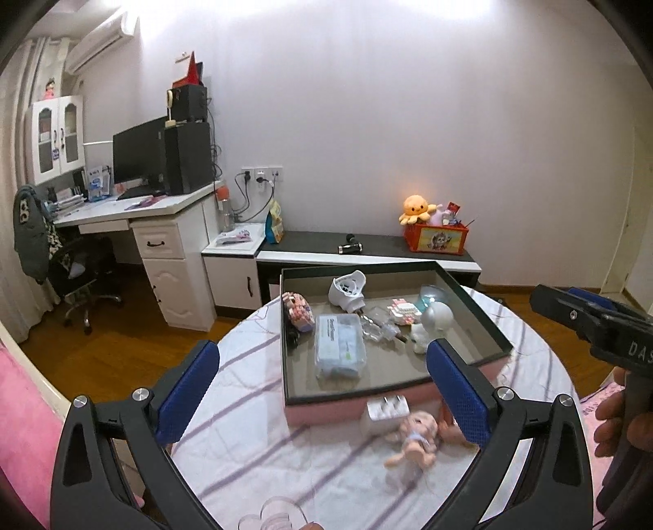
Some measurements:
**Assess if the spot at pixel (240, 119) is at a larger distance from the camera than the spot at pixel (417, 346).**
Yep.

**Assess if the spot at pixel (237, 309) is at a larger distance from the camera than the spot at pixel (364, 115).**
Yep.

**Assess if the spot at pixel (423, 303) is at a larger distance from the camera than the spot at pixel (471, 92).**
Nope.

